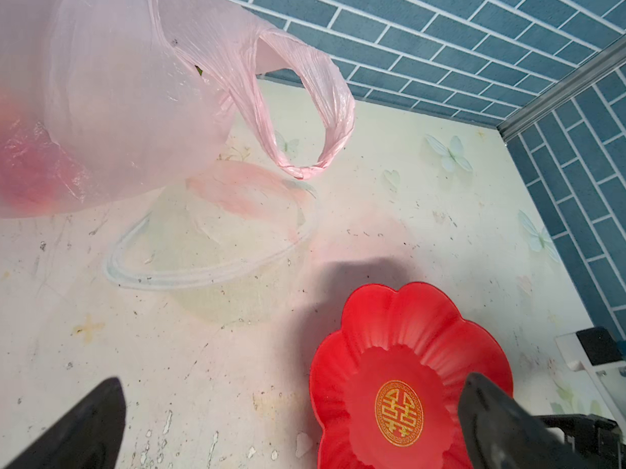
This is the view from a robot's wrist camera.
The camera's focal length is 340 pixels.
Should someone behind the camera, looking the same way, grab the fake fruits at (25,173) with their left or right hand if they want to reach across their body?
Right
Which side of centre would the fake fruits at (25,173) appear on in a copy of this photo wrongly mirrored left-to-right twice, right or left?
Left
